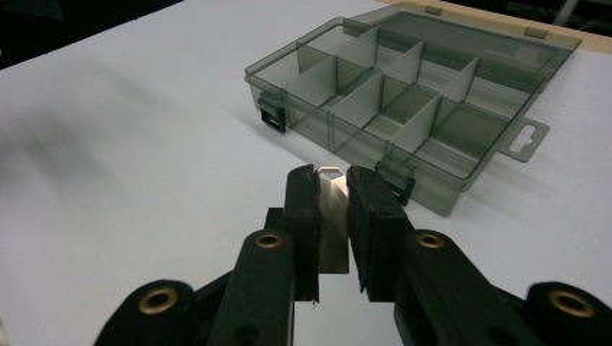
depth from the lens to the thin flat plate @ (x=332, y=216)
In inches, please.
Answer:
Its depth is about 3.6 inches.
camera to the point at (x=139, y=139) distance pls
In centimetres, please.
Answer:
The point at (x=139, y=139) sits about 28.1 centimetres away.
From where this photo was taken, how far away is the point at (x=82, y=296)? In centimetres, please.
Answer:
Roughly 18.9 centimetres.
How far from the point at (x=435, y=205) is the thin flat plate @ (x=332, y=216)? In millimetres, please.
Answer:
Roughly 134 millimetres.
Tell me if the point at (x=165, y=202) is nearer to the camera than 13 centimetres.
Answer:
No
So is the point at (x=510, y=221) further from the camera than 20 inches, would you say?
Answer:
No
